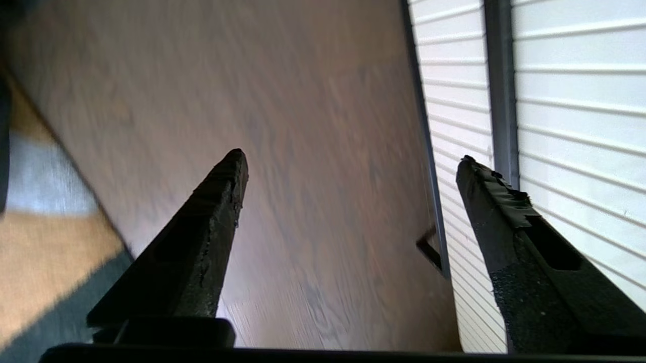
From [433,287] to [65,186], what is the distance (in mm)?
641

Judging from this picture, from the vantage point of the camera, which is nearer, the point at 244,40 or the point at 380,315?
the point at 244,40

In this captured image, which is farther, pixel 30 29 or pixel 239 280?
pixel 239 280

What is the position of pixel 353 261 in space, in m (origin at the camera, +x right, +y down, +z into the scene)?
(0.050, 0.142, 0.589)

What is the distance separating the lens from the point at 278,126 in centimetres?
47.4

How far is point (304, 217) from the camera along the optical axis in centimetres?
53.7

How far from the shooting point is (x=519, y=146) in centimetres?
24.6

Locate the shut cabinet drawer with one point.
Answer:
[580, 101]

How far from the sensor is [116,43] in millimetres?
394

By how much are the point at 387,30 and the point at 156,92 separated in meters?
0.328

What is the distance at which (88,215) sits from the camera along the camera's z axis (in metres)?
0.443

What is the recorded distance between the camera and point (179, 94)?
1.410 ft

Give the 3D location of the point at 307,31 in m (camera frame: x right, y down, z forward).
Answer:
(-0.024, -0.207, 0.441)

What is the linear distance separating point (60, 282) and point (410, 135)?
555mm

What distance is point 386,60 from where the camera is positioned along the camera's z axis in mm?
477

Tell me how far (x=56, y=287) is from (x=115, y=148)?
21.2 cm

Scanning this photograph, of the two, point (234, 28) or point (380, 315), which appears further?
point (380, 315)

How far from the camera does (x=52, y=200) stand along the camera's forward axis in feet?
1.379
